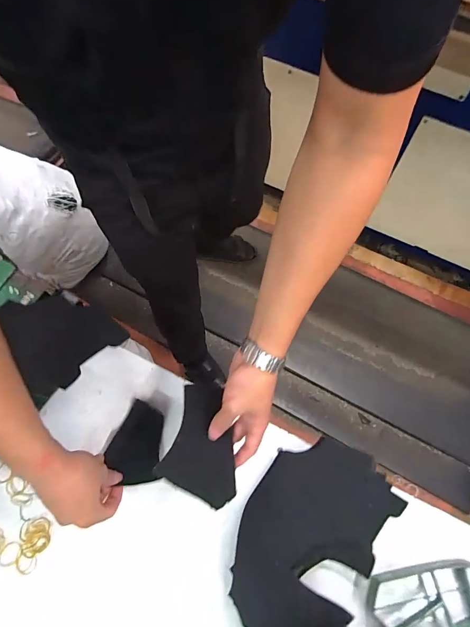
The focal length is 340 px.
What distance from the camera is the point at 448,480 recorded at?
1034mm

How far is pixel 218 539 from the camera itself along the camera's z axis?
47.3 centimetres

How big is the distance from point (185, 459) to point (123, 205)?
374 mm

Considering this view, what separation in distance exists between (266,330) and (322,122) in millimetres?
209

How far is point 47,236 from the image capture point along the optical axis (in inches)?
39.97

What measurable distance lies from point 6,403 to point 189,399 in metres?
0.21

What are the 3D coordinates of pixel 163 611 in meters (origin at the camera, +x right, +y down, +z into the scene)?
(-0.098, 0.410, 0.456)

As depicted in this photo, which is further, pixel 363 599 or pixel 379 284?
pixel 379 284

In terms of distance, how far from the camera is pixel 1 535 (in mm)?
480

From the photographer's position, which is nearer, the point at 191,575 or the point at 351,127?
the point at 351,127

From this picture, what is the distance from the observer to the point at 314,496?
48.4 centimetres

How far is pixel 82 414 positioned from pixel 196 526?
0.820ft

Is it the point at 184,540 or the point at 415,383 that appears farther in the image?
the point at 415,383

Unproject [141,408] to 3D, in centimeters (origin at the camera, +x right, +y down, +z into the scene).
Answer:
(-14.9, 15.3, 53.7)

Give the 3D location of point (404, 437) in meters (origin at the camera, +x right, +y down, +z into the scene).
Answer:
(0.571, 0.419, 1.096)

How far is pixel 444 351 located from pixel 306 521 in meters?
1.05

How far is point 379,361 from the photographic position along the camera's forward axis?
1.22 m

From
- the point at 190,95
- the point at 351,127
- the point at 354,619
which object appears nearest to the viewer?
the point at 351,127

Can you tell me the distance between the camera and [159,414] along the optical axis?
0.53 metres

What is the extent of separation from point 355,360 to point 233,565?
90.6cm

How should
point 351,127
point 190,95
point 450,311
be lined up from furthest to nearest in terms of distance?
point 450,311, point 190,95, point 351,127

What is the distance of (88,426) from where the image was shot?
542 millimetres

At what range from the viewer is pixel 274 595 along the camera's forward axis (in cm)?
42.1
